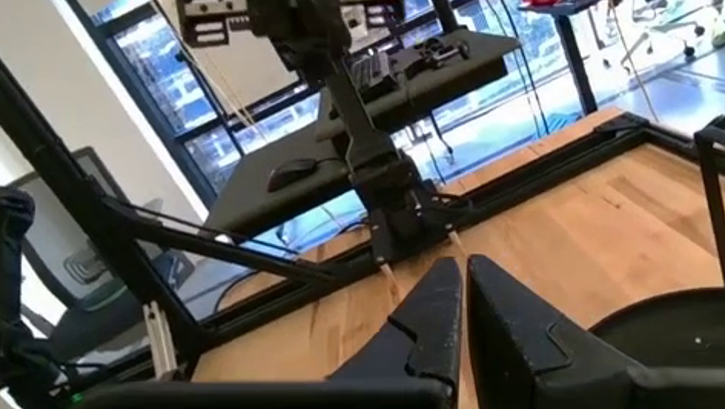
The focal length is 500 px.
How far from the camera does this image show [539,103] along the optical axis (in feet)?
10.506

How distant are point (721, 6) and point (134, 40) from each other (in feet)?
12.393

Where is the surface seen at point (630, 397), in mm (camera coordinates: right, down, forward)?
(21, 15, 37)

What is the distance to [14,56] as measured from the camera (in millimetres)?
3161

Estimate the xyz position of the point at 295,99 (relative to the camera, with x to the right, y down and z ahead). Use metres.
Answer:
(-0.413, -0.667, 3.184)

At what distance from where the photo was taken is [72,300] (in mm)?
2345

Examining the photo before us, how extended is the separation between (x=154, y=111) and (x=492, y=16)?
7.853ft

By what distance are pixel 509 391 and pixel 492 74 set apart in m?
0.972

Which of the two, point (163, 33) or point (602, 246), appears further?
point (163, 33)

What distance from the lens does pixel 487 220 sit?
695 mm

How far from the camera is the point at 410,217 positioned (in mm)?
705

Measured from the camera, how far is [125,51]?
3.409 meters

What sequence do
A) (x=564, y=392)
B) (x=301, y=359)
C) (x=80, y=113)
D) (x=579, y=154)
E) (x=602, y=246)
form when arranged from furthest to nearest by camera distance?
(x=80, y=113)
(x=579, y=154)
(x=301, y=359)
(x=602, y=246)
(x=564, y=392)

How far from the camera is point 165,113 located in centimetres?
355.0

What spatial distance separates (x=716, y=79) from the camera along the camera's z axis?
2487mm

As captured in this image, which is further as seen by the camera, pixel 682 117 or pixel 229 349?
pixel 682 117

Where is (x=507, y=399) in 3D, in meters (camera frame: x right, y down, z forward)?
(0.021, 0.028, 0.070)

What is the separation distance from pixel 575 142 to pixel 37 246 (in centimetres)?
233.4

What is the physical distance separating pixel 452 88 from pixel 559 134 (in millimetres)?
258

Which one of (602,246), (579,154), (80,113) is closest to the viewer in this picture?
(602,246)

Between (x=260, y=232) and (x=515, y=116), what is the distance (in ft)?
8.597

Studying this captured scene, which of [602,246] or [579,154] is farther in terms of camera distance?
[579,154]

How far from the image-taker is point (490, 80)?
3.191 ft
